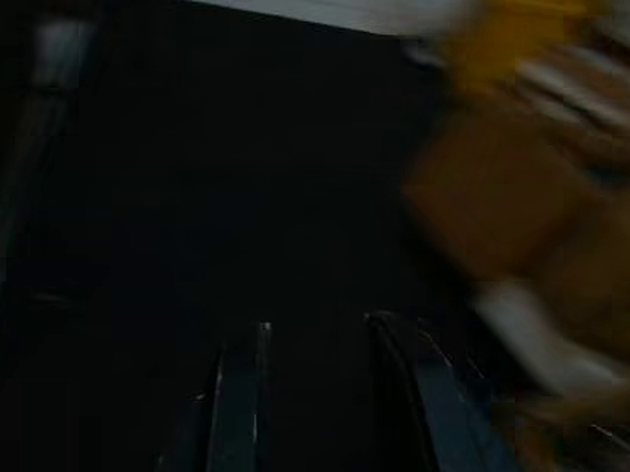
Question: does point [455, 188] sit further than 210 centimetres away from the lens
True or false?
Answer: false

Question: At what distance from the camera does point [237, 437] appear? Spell it out.
Answer: seven centimetres

Question: is point [480, 142] behind point [43, 339] depth-wise
True or false?
Answer: true

Question: How much distance separates the camera from point [71, 316]? Spell it out.
Answer: eighty-six centimetres

Question: From this vantage point, how far off is point [527, 344]? Spell it out.
Answer: ninety-two centimetres

Question: Tell me how far it is between point [480, 142] and point [237, 437]. Spell it out.
Answer: ninety-six centimetres

Question: What's the camera's distance to point [529, 253]? Spell it out.
Answer: ninety-three centimetres

Question: Distance between point [529, 253] and point [43, 339] please
Spell it out.
Answer: seventy centimetres

